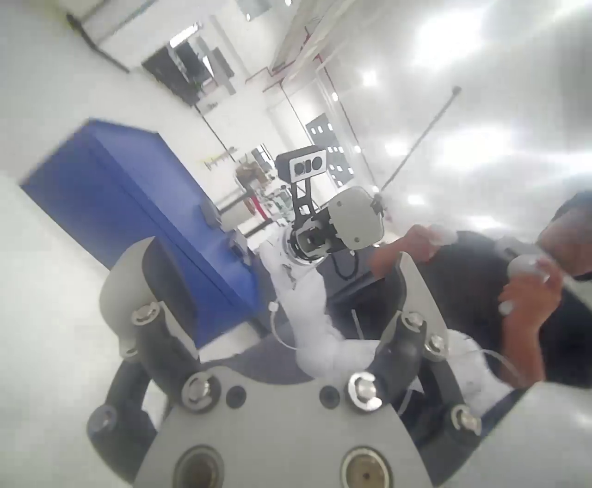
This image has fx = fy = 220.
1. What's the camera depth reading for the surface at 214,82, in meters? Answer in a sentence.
Measured from the camera, the surface at 214,82 is 6.10 metres away.
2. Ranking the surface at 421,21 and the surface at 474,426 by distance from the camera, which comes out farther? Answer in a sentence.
Of the two, the surface at 421,21 and the surface at 474,426, the farther is the surface at 421,21.
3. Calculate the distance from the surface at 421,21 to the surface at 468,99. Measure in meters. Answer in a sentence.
The direct distance between the surface at 421,21 and the surface at 468,99 works out to 1.65 metres.
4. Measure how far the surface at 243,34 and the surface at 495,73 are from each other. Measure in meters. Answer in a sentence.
Between the surface at 243,34 and the surface at 495,73, the distance is 5.96 metres.
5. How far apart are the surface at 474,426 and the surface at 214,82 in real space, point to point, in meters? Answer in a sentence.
Between the surface at 474,426 and the surface at 214,82, the distance is 7.92 metres.
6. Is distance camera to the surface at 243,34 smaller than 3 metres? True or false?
false
